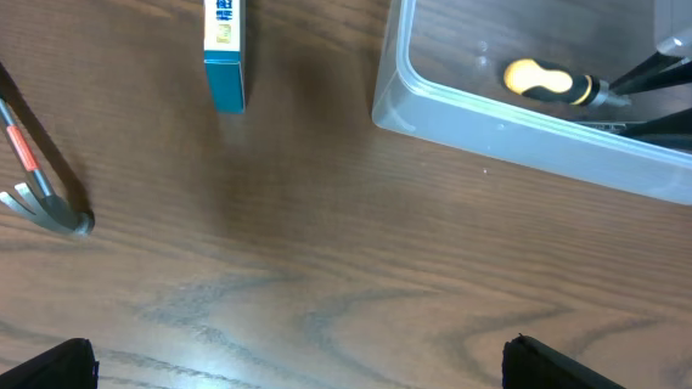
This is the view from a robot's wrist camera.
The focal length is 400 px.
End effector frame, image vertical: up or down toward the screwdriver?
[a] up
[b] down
a
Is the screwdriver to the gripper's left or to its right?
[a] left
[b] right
b
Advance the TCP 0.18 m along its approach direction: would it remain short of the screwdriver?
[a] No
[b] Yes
b
